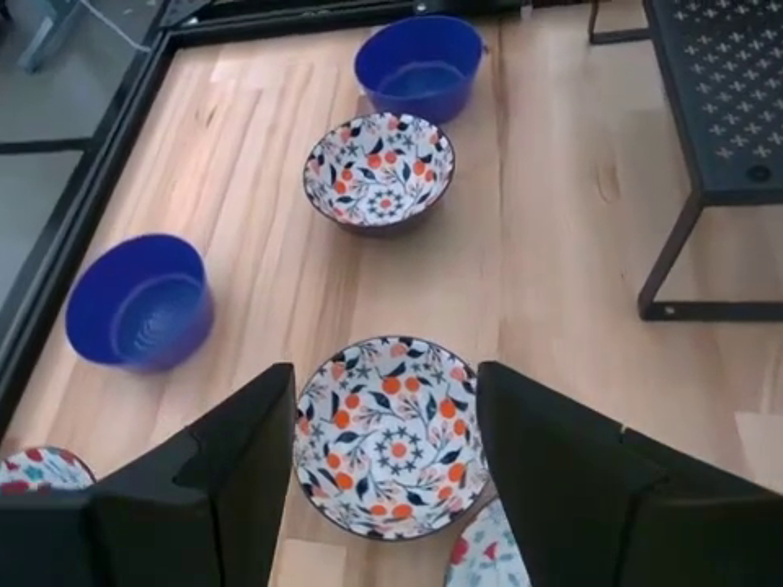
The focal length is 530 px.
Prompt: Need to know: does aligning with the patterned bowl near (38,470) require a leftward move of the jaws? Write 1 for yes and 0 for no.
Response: 1

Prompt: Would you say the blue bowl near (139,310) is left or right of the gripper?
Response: left

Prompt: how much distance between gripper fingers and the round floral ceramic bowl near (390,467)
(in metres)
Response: 0.249 metres

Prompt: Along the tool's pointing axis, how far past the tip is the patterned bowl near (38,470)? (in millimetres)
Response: 202 millimetres

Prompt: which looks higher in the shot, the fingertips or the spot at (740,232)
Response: the spot at (740,232)

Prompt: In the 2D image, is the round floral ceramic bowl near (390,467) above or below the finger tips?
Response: below

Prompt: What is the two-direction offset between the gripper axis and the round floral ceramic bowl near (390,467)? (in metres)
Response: right 0.021 metres; down 0.163 metres

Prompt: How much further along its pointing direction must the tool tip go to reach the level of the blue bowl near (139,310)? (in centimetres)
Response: 33.2 centimetres

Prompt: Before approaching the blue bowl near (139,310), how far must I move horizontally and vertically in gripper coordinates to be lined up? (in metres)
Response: left 0.188 metres; down 0.112 metres

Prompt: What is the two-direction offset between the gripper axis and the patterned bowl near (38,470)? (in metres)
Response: left 0.220 metres; down 0.179 metres

